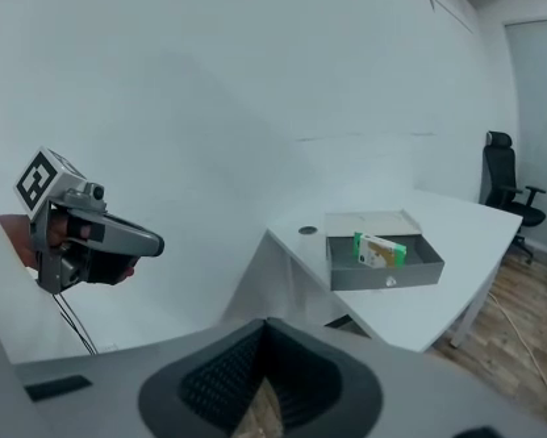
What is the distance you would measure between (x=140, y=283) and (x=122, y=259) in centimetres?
54.5

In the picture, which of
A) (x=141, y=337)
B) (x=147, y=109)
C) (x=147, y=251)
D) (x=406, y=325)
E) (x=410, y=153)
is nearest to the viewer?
(x=147, y=251)

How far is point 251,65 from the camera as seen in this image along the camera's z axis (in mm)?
560

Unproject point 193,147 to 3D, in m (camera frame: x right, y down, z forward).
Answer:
(-0.248, -0.224, 0.577)

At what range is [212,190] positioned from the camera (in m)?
0.634

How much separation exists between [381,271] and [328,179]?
0.505 metres

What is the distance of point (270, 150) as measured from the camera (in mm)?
666

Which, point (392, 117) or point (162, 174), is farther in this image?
point (392, 117)

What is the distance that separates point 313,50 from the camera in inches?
24.04

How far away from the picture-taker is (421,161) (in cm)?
97.4

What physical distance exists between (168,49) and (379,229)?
2.611 feet

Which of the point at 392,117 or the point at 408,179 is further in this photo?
the point at 408,179

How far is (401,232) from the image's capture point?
429 millimetres

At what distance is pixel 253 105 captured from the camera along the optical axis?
602 mm

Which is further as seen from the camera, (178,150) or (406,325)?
(178,150)

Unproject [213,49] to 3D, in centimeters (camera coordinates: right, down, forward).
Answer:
(-18.5, -54.1, 50.4)

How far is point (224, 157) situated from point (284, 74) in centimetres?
36.4

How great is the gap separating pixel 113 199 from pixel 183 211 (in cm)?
23.3

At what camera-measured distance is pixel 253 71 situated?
0.568 meters

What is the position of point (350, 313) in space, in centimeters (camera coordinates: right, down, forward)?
(14.6, 17.8, 34.2)

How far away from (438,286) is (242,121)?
690 millimetres

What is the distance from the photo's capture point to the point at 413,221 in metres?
0.453

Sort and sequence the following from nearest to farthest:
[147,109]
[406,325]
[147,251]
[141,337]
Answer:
[147,251], [406,325], [147,109], [141,337]
